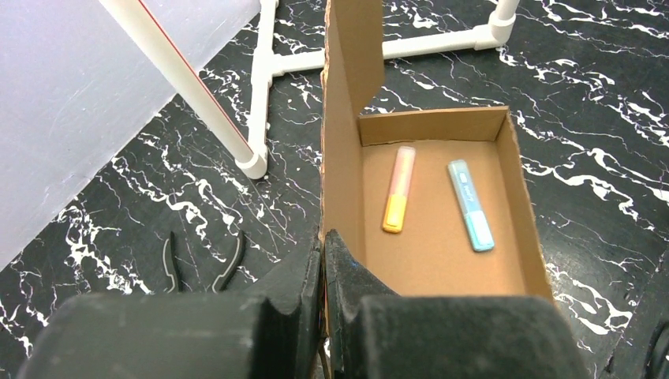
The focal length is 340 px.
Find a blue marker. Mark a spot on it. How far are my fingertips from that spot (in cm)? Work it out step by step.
Where the fingertips would meet: at (322, 233), depth ≈ 14.9 cm
Blue marker: at (470, 205), depth ≈ 40.1 cm
Forward = object depth − fingertip depth = 40.1 − 14.9 = 25.2 cm
Right of the fingertips ≈ 17.0 cm
Down from the fingertips ≈ -0.2 cm
Straight-line distance = √(forward² + right² + down²) = √(25.2² + 17.0² + (-0.2)²) = 30.4 cm
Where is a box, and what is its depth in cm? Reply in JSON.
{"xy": [424, 260], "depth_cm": 40.1}
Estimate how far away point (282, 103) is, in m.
0.547
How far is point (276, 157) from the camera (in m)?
0.509
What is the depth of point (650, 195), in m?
0.390
